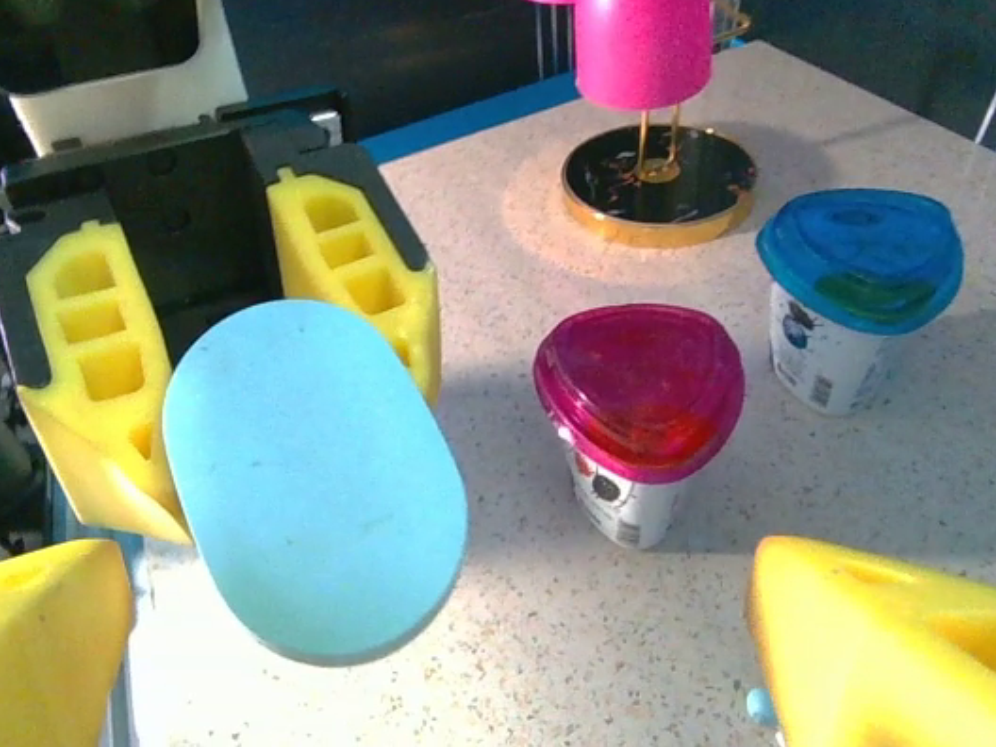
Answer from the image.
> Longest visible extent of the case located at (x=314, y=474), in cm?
Estimated 5.9 cm.
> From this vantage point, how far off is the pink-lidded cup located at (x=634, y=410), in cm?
32.9 cm from the camera.
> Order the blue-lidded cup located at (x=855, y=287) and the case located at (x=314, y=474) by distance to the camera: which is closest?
The case, by the look of it.
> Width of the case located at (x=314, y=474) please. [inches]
That'd be about 1.6 in.
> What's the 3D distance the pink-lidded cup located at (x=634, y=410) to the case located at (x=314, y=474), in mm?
Roughly 243 mm in a straight line.
